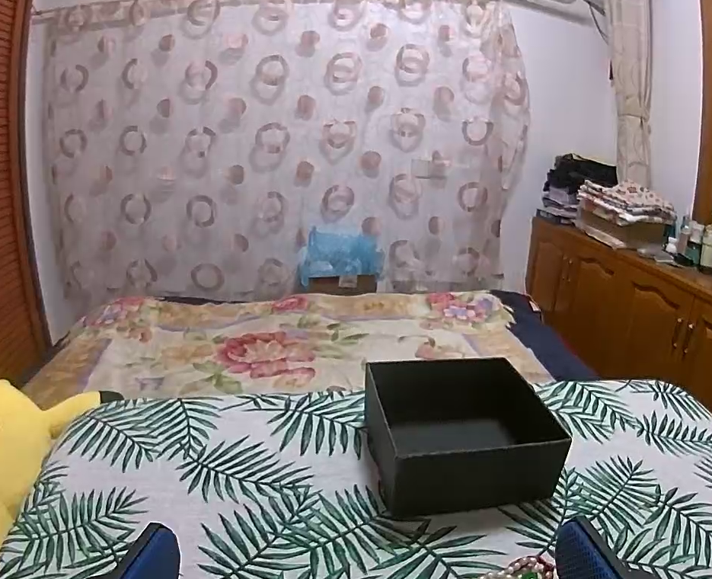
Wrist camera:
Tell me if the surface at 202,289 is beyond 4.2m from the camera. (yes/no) No.
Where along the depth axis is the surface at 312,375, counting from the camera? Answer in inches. 42.4
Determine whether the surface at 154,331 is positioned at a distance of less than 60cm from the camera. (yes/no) No.
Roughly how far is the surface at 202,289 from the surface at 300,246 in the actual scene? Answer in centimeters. 51.1
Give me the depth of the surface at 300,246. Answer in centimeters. 221.6
